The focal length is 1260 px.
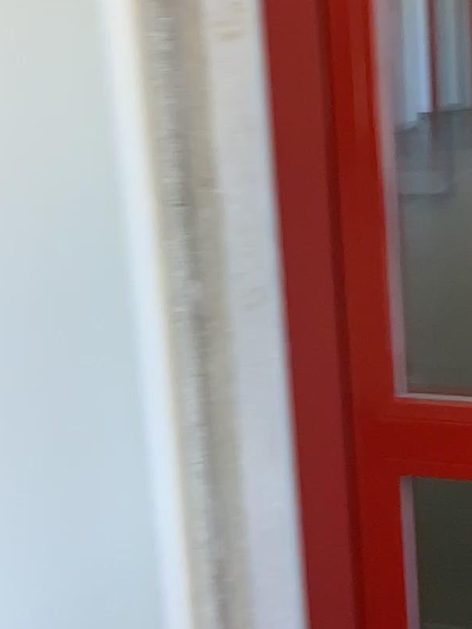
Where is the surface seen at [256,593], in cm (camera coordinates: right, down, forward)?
(3, 33, 152)

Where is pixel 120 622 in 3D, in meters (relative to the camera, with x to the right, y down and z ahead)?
(-0.13, 0.34, 1.43)

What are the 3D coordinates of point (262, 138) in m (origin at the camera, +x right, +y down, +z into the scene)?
(0.03, -0.20, 1.40)

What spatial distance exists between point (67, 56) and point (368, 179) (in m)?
0.36

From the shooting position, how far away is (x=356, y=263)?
4.72 ft

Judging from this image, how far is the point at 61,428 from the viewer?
132cm

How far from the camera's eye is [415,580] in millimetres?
1593

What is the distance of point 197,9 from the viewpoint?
1.36 metres

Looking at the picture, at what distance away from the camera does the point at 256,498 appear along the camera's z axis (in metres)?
1.49

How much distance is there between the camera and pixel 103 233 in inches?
53.9

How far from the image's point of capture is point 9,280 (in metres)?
1.22

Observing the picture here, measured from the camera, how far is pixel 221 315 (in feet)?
4.71

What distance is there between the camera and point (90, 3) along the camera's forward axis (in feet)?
4.32
